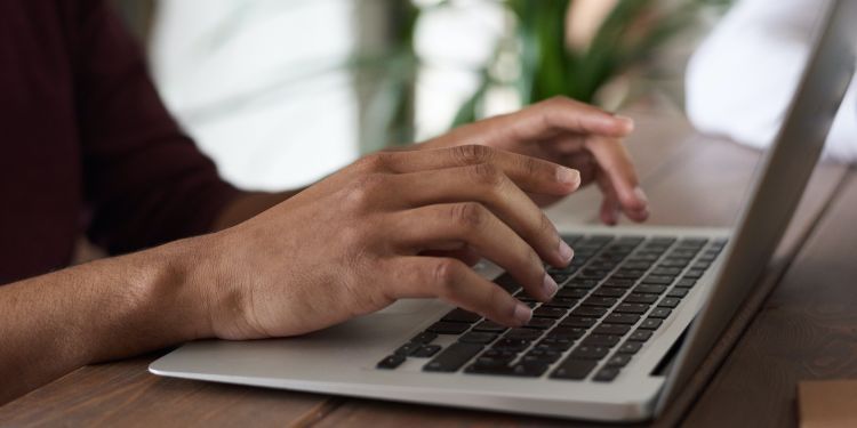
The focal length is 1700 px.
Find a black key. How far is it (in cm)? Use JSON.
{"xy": [453, 357], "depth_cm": 87.4}
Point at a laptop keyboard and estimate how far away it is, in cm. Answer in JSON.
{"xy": [576, 314], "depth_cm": 94.4}
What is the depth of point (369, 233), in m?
0.916
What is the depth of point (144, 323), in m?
0.960
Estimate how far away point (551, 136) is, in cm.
123.2
